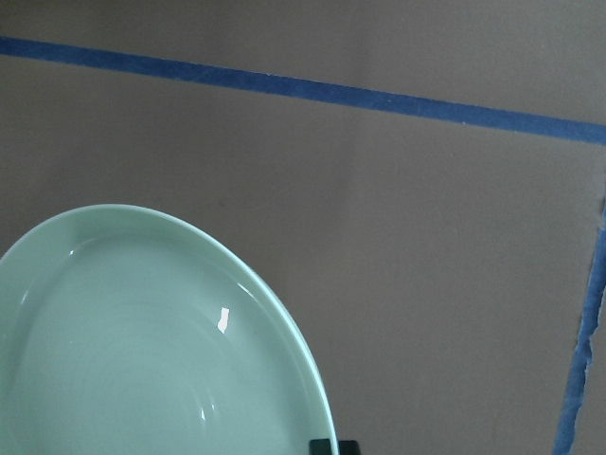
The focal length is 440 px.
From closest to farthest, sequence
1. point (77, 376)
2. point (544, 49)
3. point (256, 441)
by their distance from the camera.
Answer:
point (256, 441) < point (77, 376) < point (544, 49)

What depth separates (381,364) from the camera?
0.234 metres

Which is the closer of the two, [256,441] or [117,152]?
[256,441]

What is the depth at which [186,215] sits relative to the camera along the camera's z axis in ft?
0.778

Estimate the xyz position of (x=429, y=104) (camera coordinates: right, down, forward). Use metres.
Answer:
(0.065, -0.064, 0.227)

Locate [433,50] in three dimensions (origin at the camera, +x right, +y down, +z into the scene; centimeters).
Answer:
(6.7, -9.2, 22.6)

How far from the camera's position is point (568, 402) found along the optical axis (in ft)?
0.751

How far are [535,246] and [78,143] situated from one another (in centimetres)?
25.0

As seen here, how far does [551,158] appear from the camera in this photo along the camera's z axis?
0.224m

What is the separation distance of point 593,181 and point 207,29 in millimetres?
215

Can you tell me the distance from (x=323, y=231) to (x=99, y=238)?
108mm

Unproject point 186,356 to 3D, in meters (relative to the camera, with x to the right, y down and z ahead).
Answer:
(-0.051, 0.055, 0.190)

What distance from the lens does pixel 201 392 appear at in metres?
0.188

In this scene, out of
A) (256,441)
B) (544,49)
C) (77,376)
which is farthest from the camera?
(544,49)

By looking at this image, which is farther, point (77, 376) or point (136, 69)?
point (136, 69)

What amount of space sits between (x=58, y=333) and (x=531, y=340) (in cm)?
23.3

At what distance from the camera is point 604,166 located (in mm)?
223

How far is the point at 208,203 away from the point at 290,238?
48 mm

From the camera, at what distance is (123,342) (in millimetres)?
196

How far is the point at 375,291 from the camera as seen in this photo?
23.3 cm

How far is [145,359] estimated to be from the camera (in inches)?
7.62

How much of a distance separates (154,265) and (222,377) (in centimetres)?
5.7
